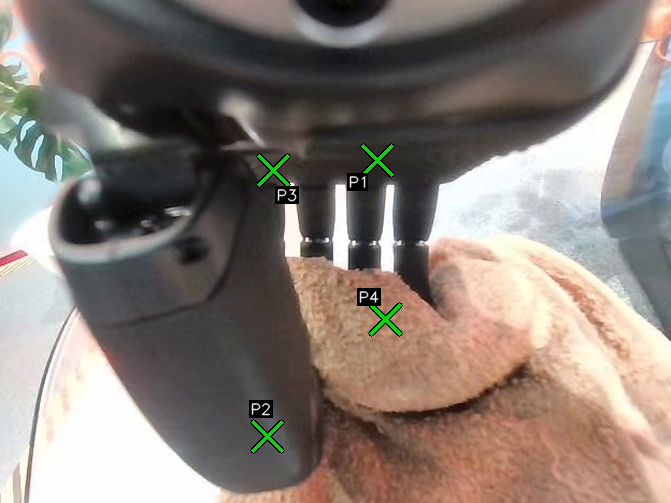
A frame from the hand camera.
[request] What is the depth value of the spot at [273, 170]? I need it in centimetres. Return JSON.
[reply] {"result_cm": 6.9}
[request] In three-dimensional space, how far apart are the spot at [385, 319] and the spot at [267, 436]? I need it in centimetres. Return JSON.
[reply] {"result_cm": 3.6}
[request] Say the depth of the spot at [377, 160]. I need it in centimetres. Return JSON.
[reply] {"result_cm": 6.7}
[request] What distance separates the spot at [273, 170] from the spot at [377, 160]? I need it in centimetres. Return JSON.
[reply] {"result_cm": 2.2}
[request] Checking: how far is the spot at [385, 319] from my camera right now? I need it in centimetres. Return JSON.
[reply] {"result_cm": 7.8}
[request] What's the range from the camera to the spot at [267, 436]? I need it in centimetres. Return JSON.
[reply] {"result_cm": 6.2}
